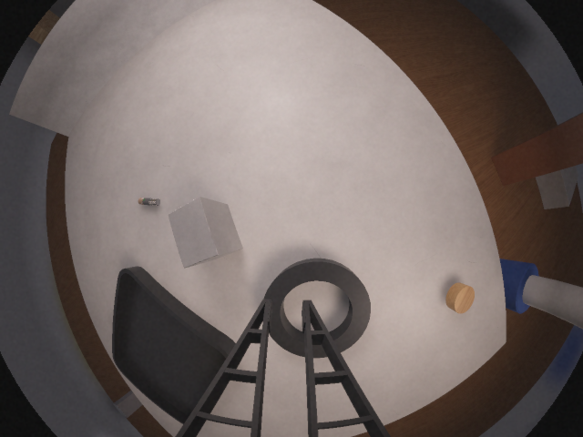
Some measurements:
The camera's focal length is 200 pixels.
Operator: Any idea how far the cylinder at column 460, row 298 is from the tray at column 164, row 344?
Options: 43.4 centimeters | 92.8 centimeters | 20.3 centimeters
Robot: 43.4 centimeters
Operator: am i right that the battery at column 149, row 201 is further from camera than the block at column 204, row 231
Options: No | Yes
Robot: Yes
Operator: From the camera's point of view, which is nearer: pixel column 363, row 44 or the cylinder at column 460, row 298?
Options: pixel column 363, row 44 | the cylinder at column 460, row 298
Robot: the cylinder at column 460, row 298
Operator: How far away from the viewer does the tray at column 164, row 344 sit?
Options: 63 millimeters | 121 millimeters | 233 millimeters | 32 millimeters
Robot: 233 millimeters
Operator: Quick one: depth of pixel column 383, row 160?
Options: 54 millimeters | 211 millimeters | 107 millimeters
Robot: 211 millimeters
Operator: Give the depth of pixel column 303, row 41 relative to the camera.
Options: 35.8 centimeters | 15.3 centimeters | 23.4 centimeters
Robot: 23.4 centimeters
